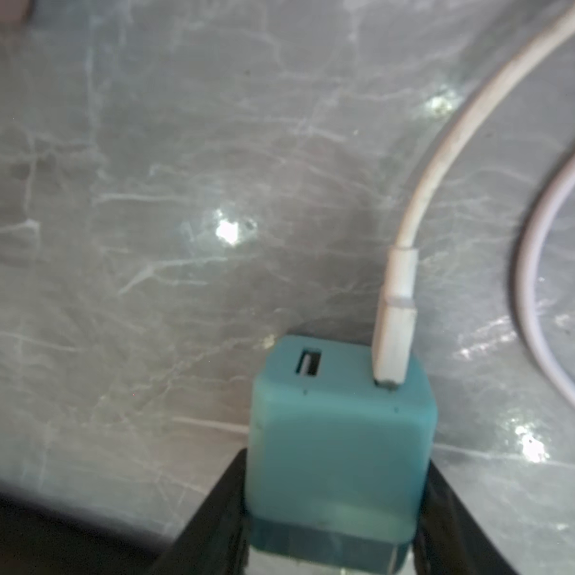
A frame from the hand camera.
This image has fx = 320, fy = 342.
How far do the arm's fingertips sit from the teal charger located at (341, 423), in cm? Roughly 3.7 centimeters.
